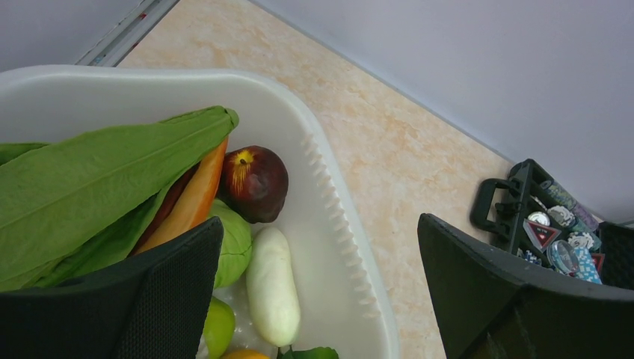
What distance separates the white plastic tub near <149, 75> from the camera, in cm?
28.3 cm.
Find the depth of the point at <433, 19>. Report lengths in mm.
It's roughly 558 mm from the lens.
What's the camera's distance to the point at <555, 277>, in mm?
About 78 mm.
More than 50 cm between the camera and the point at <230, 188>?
no
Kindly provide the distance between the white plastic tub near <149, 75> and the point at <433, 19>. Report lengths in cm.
Estimated: 47.9 cm.
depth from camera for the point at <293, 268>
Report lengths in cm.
Depth: 38.1 cm.
